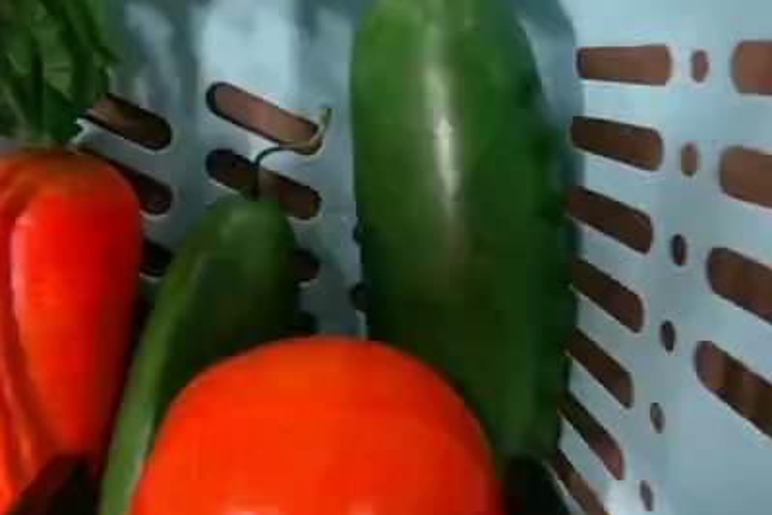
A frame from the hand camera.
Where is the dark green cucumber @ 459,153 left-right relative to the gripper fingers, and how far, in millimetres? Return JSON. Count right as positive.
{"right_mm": 34}
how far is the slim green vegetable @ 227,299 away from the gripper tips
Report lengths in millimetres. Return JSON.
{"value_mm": 43}
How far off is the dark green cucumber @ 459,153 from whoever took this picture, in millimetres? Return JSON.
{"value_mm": 167}
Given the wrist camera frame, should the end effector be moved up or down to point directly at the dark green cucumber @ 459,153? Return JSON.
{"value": "up"}
